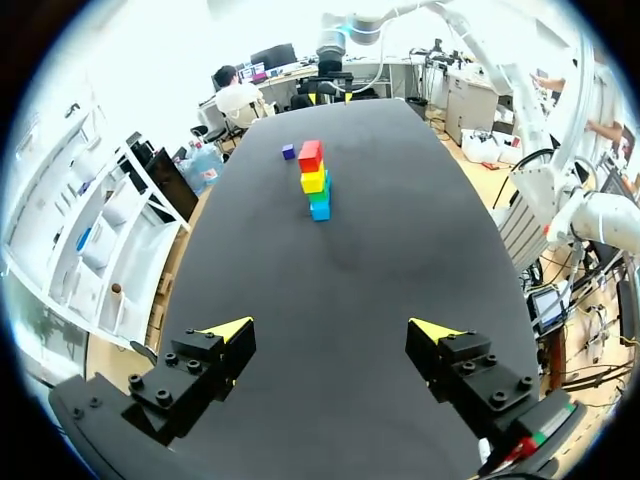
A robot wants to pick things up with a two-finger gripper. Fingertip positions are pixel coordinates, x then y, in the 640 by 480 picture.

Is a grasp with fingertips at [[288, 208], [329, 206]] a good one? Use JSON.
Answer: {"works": false, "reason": "misses"}

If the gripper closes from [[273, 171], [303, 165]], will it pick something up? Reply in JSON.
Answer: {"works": false, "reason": "finger_hits_object"}

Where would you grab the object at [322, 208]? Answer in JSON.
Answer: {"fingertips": [[296, 171], [327, 166]]}

